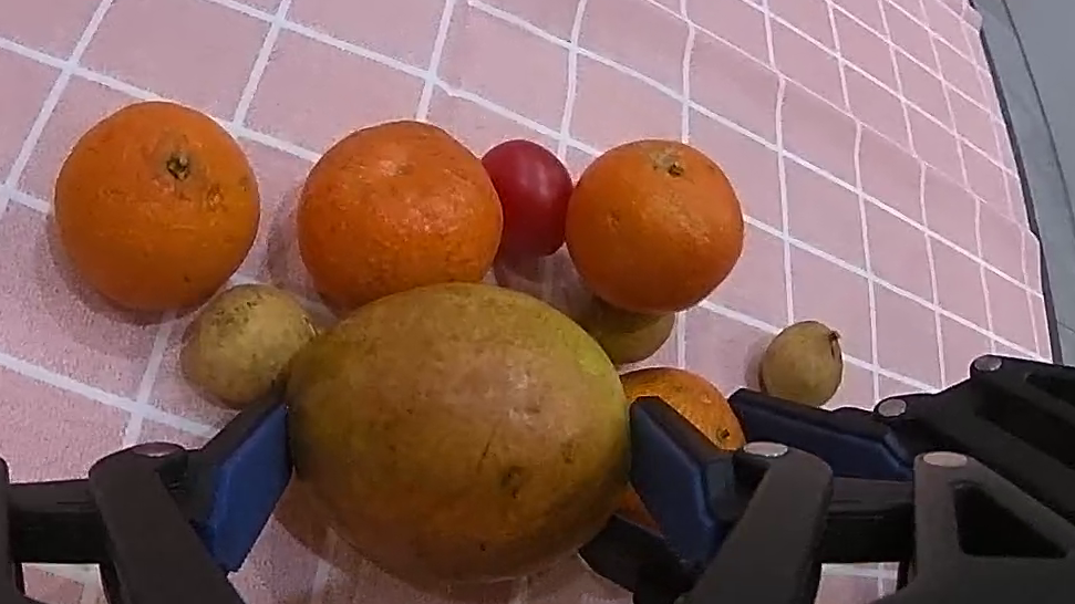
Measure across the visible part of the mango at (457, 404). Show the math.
Actual size ≈ 5.6 cm
Endpoints: (445, 283), (476, 583)
Apparent size = √((476 − 445)² + (583 − 283)²) = 302 px
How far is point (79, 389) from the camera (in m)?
0.162
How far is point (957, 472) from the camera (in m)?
0.085
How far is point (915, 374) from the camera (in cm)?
28.5
